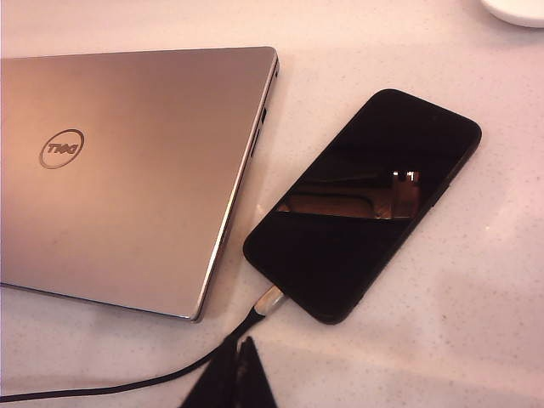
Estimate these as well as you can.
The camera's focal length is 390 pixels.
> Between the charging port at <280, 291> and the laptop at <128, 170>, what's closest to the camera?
charging port
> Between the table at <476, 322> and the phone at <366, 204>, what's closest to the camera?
table
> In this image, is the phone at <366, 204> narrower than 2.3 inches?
no
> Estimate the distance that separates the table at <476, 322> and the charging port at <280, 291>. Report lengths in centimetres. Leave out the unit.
11
